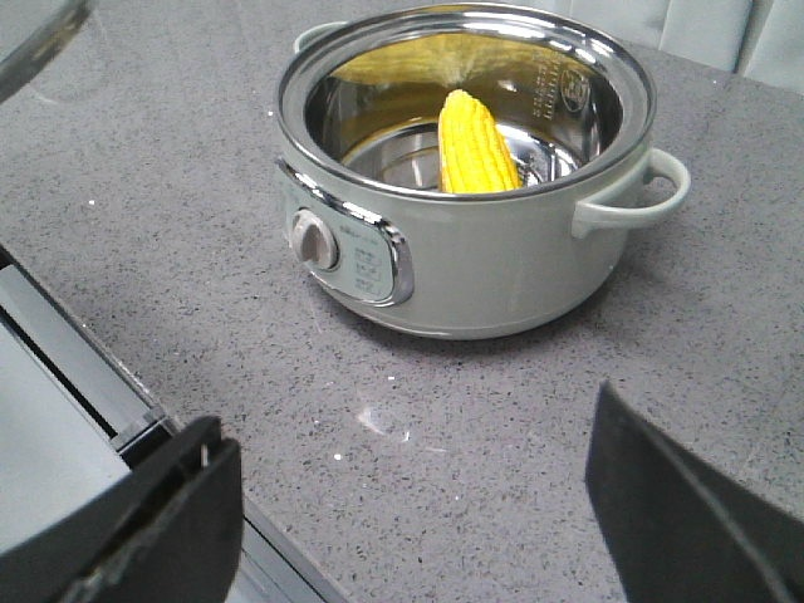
Tapping the yellow corn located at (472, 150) on its right side as the camera sees it: will that move the yellow corn away from the knob?
A) yes
B) no
B)
If you convert top-origin pixel y to y-up coordinates using y' = height - y, which has the smaller y', the yellow corn or the knob?
A) the yellow corn
B) the knob
B)
Which side of the yellow corn needs a block so the knob can't slide sideways into it, left or right, from the camera's view?
A) right
B) left
B)
Reading the photo as a north-up map, which of the knob or the yellow corn would you reach first when walking in from its southern edge?
A) the yellow corn
B) the knob
B)
